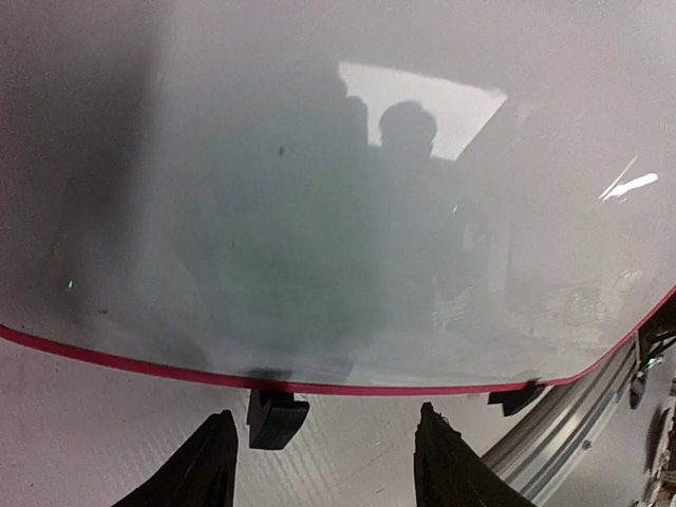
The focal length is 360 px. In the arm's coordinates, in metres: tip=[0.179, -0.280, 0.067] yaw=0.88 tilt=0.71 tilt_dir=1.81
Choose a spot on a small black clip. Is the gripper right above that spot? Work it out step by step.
Small black clip: pixel (277, 414)
Where the gripper would land: (303, 408)
Gap right in the image ≈ -0.009 m
Gap up in the image ≈ -0.002 m
Image right, in the arm's axes = (cos(yaw), sin(yaw)) = (cos(0.88), sin(0.88)) = (0.637, 0.771)
Image up, in the arm's axes = (-sin(yaw), cos(yaw)) = (-0.771, 0.637)
Move = gap right × image right + gap up × image up = -0.009 × (0.637, 0.771) + (-0.002) × (-0.771, 0.637) = (-0.004, -0.008) m
Goal = tip + move = (0.179, -0.280) + (-0.004, -0.008) = (0.175, -0.288) m
Distance to move = √((-0.004)² + (-0.008)²) = 0.009 m
Lined up (within 0.02 m)? 0.009 < 0.02, so yes
